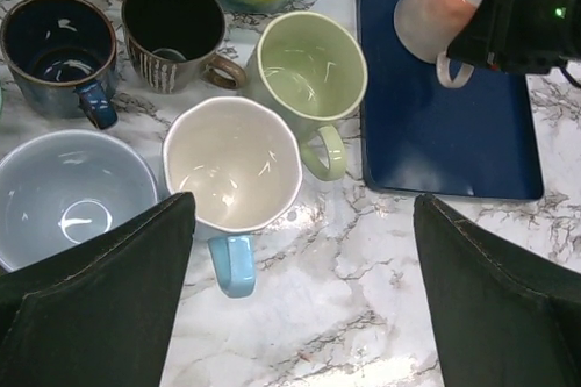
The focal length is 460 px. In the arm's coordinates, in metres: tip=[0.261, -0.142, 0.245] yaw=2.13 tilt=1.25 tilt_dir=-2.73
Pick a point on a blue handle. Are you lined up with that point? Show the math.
Blue handle: at (232, 259)
Going straight down, the gripper lands at: (219, 253)
Error right in the picture ~ 0.005 m
Error up in the picture ~ -0.005 m
Picture right, in the arm's axes = (cos(yaw), sin(yaw)) = (cos(2.13), sin(2.13)) = (-0.531, 0.848)
Picture up, in the arm's axes = (-sin(yaw), cos(yaw)) = (-0.848, -0.531)
Move = error right * picture right + error up * picture up = 0.005 * (-0.531, 0.848) + (-0.005) * (-0.848, -0.531) = (0.002, 0.007) m
Target = tip + move = (0.261, -0.142) + (0.002, 0.007) = (0.263, -0.135) m
Distance to move = sqrt(0.002**2 + 0.007**2) = 0.007 m
Lined up (within 0.02 m)? 0.007 < 0.02, so yes
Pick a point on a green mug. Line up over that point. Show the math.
Green mug: at (305, 70)
Going straight down, the gripper lands at: (219, 253)
Error right in the picture ~ 0.074 m
Error up in the picture ~ 0.169 m
Picture right, in the arm's axes = (cos(yaw), sin(yaw)) = (cos(2.13), sin(2.13)) = (-0.531, 0.848)
Picture up, in the arm's axes = (-sin(yaw), cos(yaw)) = (-0.848, -0.531)
Move = error right * picture right + error up * picture up = 0.074 * (-0.531, 0.848) + 0.169 * (-0.848, -0.531) = (-0.183, -0.027) m
Target = tip + move = (0.261, -0.142) + (-0.183, -0.027) = (0.078, -0.169) m
Distance to move = sqrt((-0.183)**2 + (-0.027)**2) = 0.185 m
Lined up to begin with (within 0.02 m)? 0.185 >= 0.02, so no
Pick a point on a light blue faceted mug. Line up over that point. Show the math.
Light blue faceted mug: at (230, 153)
Going straight down, the gripper lands at: (219, 253)
Error right in the picture ~ 0.008 m
Error up in the picture ~ 0.074 m
Picture right, in the arm's axes = (cos(yaw), sin(yaw)) = (cos(2.13), sin(2.13)) = (-0.531, 0.848)
Picture up, in the arm's axes = (-sin(yaw), cos(yaw)) = (-0.848, -0.531)
Move = error right * picture right + error up * picture up = 0.008 * (-0.531, 0.848) + 0.074 * (-0.848, -0.531) = (-0.067, -0.033) m
Target = tip + move = (0.261, -0.142) + (-0.067, -0.033) = (0.194, -0.175) m
Distance to move = sqrt((-0.067)**2 + (-0.033)**2) = 0.075 m
Lined up to begin with (within 0.02 m)? 0.075 >= 0.02, so no
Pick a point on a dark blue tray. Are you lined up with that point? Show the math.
Dark blue tray: at (437, 140)
Going straight down, the gripper lands at: (219, 253)
Error right in the picture ~ 0.229 m
Error up in the picture ~ 0.134 m
Picture right, in the arm's axes = (cos(yaw), sin(yaw)) = (cos(2.13), sin(2.13)) = (-0.531, 0.848)
Picture up, in the arm's axes = (-sin(yaw), cos(yaw)) = (-0.848, -0.531)
Move = error right * picture right + error up * picture up = 0.229 * (-0.531, 0.848) + 0.134 * (-0.848, -0.531) = (-0.235, 0.123) m
Target = tip + move = (0.261, -0.142) + (-0.235, 0.123) = (0.026, -0.019) m
Distance to move = sqrt((-0.235)**2 + 0.123**2) = 0.265 m
Lined up (within 0.02 m)? 0.265 >= 0.02, so no
